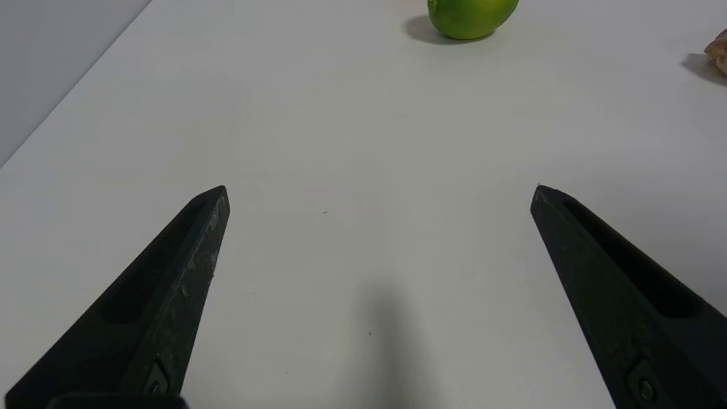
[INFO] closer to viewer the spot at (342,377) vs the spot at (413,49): The spot at (342,377).
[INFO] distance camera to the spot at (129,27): 437 millimetres.
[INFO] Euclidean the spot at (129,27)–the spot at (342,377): 446 millimetres.
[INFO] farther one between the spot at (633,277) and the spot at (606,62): The spot at (606,62).
